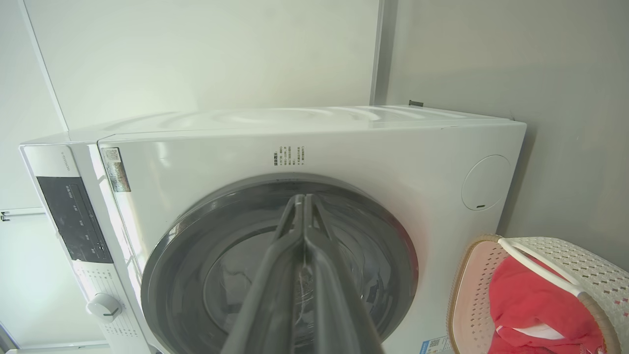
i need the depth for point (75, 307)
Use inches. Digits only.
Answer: 39.1
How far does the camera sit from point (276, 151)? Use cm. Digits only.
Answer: 37.7
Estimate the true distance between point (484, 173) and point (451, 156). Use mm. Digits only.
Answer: 88
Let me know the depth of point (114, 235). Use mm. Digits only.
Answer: 399
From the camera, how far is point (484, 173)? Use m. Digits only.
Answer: 0.454
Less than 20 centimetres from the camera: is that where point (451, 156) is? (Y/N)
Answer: N
